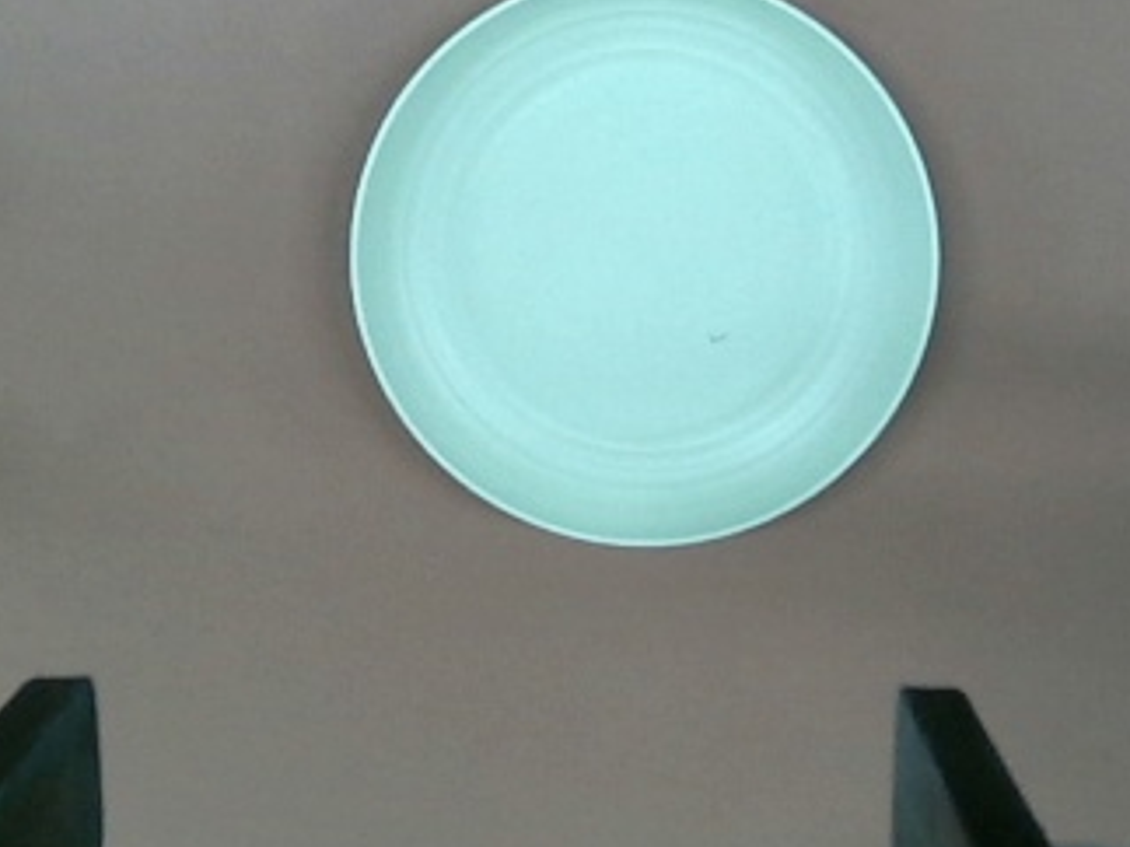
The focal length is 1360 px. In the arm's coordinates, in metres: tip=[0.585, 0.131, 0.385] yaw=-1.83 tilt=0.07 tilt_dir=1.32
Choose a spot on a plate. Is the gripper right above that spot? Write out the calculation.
Plate: pixel (648, 236)
Going straight down, the gripper lands at: (629, 259)
Offset right in the picture ≈ 0.008 m
Offset up in the picture ≈ 0.009 m
Picture right, in the arm's axes = (cos(yaw), sin(yaw)) = (cos(-1.83), sin(-1.83)) = (-0.256, -0.967)
Picture up, in the arm's axes = (-sin(yaw), cos(yaw)) = (0.967, -0.256)
Move = offset right * picture right + offset up * picture up = 0.008 * (-0.256, -0.967) + 0.009 * (0.967, -0.256) = (0.007, -0.010) m
Goal = tip + move = (0.585, 0.131) + (0.007, -0.010) = (0.592, 0.121) m
Distance to move = sqrt(0.007^2 + (-0.010)^2) = 0.012 m
Lined up (within 0.02 m)? 0.012 < 0.02, so yes
